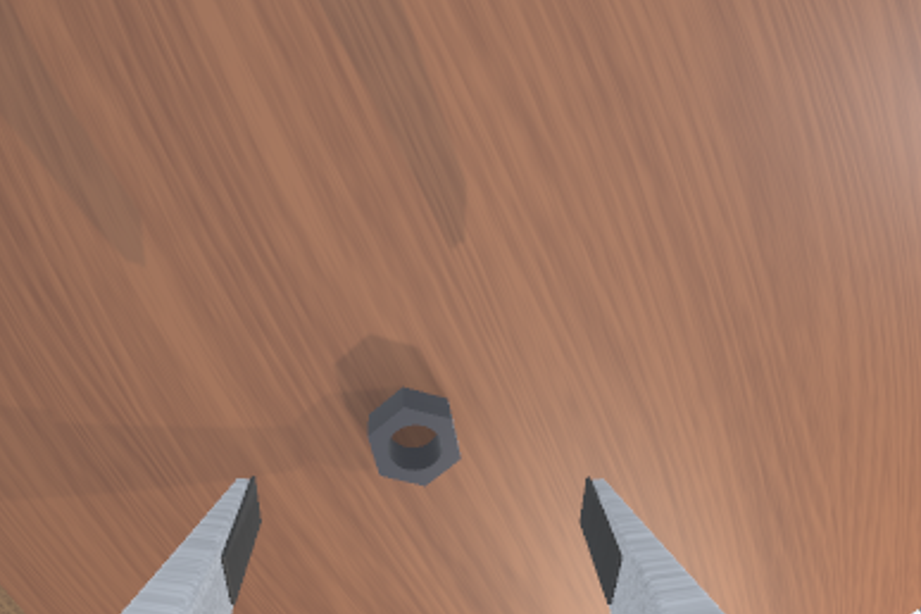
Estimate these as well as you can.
Is the nut at a distance of less than 1.8cm from the tips of the gripper fingers?
no
After going 2cm forward, am I still short of the spot at pixel (91, 239)?
yes
If I want the fingers aimed exactly at the spot at pixel (358, 312), how do I shift them without going forward?
1.8cm to the left, 3.7cm up
what sideways move puts the gripper in line with the spot at pixel (698, 524)?
10.8cm to the right
Which direction and how far sideways to align the fingertips with the spot at pixel (91, 239)?
10.1cm to the left
